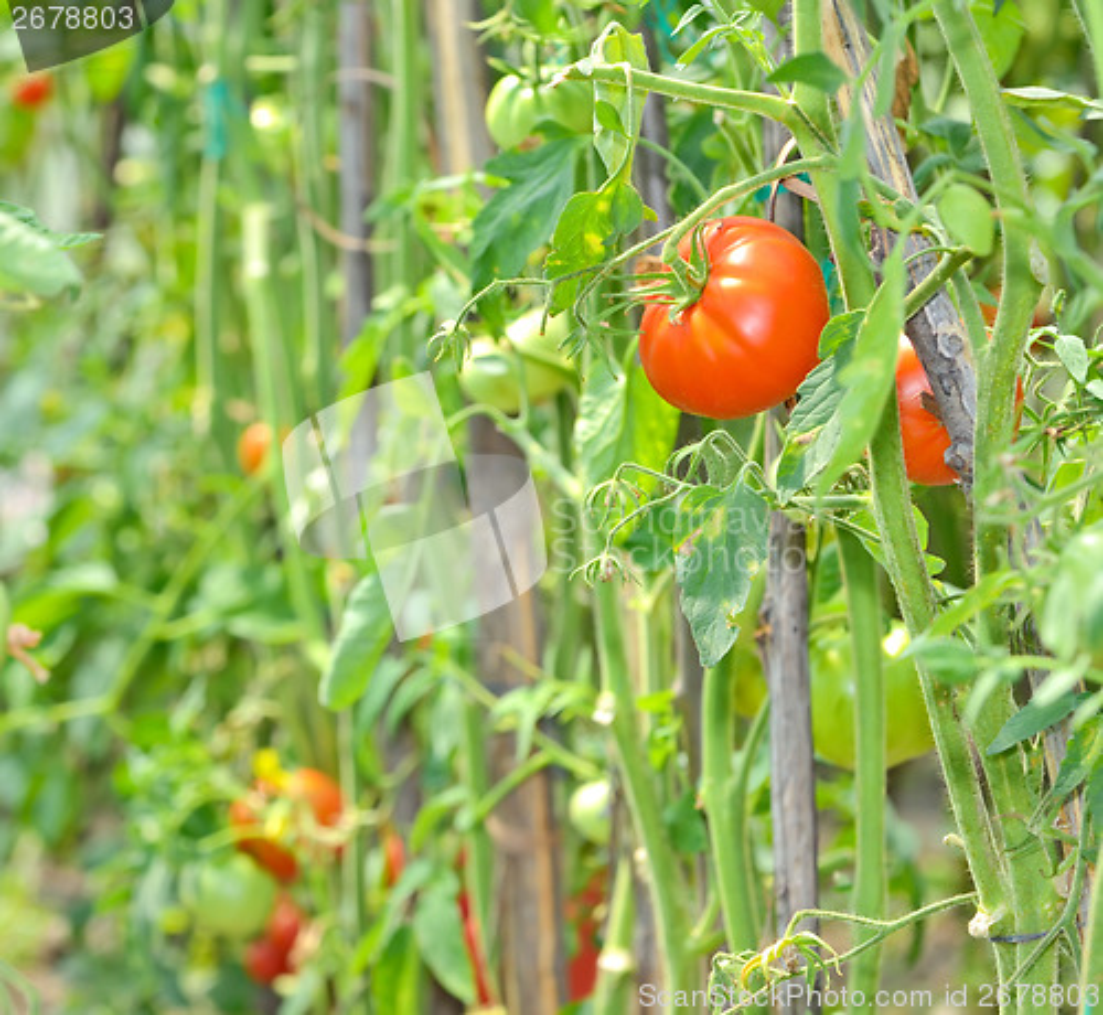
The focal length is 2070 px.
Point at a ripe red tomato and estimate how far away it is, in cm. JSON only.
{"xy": [740, 323], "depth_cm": 73.5}
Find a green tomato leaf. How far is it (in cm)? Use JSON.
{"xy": [718, 561], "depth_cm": 73.0}
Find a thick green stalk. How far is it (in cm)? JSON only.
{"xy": [868, 749], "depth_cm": 83.9}
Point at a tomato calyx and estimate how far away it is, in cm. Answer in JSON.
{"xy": [678, 276], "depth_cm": 75.7}
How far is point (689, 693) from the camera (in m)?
1.04
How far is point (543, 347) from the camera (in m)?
1.08
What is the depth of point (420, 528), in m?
1.20
